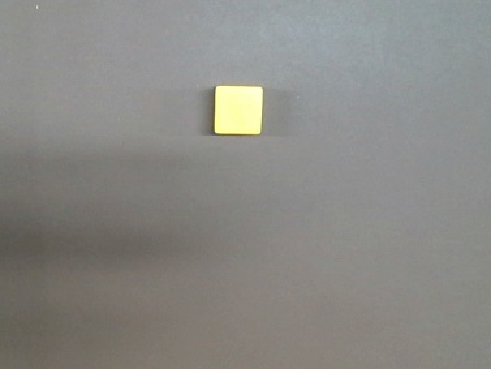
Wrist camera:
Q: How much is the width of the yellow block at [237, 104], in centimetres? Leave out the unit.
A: 5.0
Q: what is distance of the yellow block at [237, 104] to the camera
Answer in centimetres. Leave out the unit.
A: 54.1
